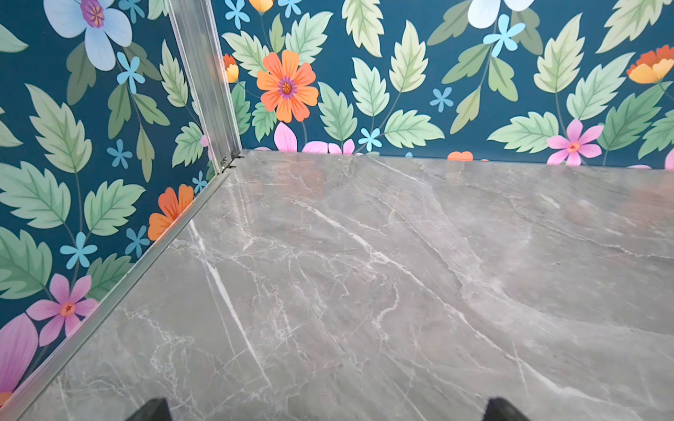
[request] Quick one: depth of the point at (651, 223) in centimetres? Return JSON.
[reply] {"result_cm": 30.8}
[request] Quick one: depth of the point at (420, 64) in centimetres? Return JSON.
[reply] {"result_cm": 40.4}
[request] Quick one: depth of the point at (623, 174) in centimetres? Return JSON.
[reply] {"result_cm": 37.8}
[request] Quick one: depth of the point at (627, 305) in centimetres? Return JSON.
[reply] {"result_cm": 23.7}
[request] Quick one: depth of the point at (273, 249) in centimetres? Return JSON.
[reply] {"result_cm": 30.5}
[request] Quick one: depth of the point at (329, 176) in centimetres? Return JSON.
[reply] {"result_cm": 40.8}
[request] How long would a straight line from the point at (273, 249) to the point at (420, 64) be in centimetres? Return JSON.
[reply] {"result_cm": 27.6}
